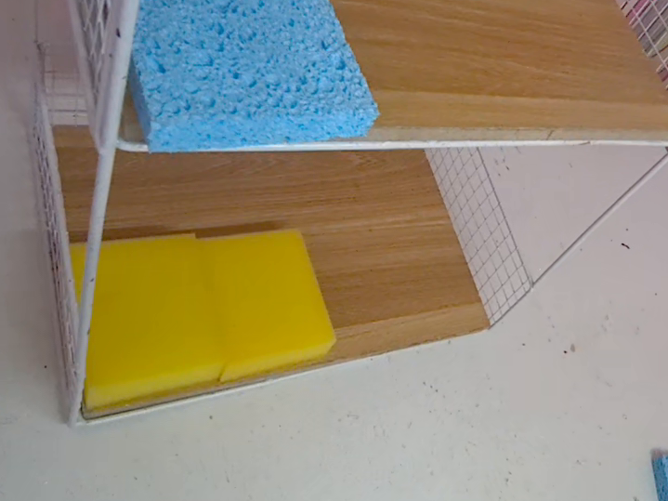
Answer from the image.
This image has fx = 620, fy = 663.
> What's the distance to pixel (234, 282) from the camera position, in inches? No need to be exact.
17 in
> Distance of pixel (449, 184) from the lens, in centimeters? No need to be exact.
59 cm
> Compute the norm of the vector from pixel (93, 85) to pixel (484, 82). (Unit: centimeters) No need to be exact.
16 cm
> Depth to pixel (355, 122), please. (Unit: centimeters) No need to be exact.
24 cm
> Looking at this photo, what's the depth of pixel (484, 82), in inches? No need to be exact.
11 in
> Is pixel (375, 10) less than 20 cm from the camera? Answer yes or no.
no
